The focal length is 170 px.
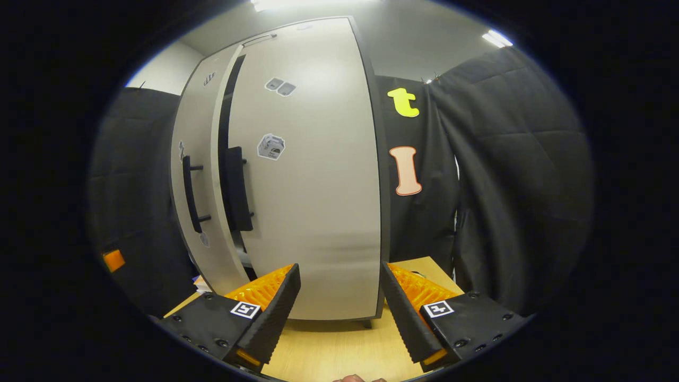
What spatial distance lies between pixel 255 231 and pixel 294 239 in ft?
0.208

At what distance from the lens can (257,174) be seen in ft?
0.734

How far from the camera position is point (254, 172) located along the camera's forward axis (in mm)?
223

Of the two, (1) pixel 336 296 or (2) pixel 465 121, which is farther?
(2) pixel 465 121

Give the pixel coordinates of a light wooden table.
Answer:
(329, 350)

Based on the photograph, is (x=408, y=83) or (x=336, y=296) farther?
(x=408, y=83)

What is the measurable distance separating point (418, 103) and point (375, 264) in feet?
3.849

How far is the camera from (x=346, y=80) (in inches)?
8.77

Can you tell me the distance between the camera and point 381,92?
2.897ft

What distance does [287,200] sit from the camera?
23.8cm

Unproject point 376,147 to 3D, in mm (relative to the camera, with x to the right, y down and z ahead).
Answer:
(57, -83, 248)

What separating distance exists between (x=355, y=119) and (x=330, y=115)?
0.128 ft

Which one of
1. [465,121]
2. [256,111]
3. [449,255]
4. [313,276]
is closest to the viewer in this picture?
[256,111]

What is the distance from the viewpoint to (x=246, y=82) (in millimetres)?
191

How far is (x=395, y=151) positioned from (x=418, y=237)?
0.584 m

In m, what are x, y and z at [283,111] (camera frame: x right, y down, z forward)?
(-0.086, -0.142, 0.216)

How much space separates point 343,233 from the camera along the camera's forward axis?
0.260 m

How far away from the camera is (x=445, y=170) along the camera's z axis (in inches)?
33.57
